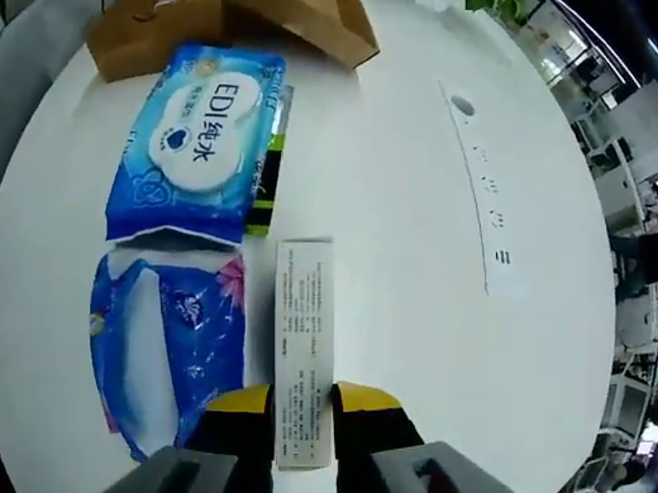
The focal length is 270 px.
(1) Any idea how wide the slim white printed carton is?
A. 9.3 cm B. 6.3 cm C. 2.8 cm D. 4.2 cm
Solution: C
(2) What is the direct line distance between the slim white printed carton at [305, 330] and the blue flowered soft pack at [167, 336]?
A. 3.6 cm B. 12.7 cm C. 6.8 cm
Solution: C
